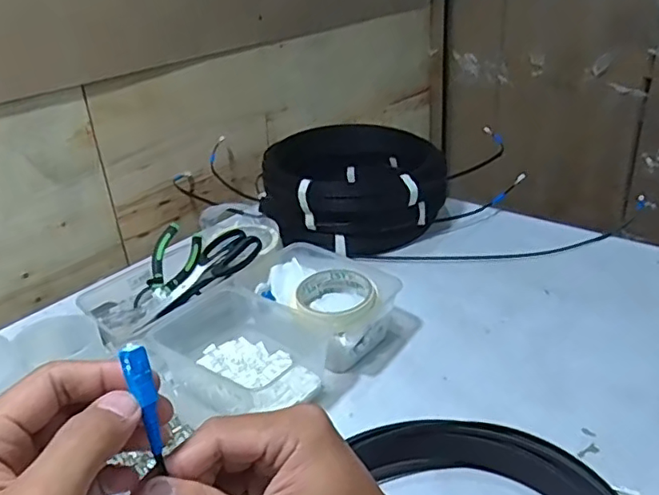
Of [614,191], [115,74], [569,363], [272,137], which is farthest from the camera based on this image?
[614,191]

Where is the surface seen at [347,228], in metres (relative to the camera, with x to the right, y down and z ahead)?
(0.025, -0.027, 0.822)

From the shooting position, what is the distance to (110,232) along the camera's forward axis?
97.4 cm

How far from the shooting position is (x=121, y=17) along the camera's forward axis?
899mm

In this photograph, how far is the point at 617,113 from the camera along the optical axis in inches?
50.20

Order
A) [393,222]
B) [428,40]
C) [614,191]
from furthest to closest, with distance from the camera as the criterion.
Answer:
[428,40], [614,191], [393,222]

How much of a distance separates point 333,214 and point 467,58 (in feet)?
2.83

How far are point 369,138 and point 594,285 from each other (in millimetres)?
457

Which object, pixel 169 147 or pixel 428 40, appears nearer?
pixel 169 147

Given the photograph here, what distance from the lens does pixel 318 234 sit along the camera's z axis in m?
0.82

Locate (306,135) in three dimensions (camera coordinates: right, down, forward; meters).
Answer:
(-0.041, -0.199, 1.037)

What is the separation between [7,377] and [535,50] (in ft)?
4.08

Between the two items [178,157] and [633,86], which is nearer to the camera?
[178,157]

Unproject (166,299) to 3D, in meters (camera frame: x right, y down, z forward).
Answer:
(-0.194, 0.062, 0.693)

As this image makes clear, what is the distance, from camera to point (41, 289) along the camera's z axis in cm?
90.5

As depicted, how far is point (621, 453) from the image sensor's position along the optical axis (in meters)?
0.51

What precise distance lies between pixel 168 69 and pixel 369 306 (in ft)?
2.05

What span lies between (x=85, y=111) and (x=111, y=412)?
756 mm

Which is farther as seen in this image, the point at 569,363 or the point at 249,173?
the point at 249,173

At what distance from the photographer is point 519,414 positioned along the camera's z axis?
56.1 centimetres

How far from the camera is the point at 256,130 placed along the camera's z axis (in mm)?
1149

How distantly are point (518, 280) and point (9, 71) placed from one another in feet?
2.36

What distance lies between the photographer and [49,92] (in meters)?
0.81
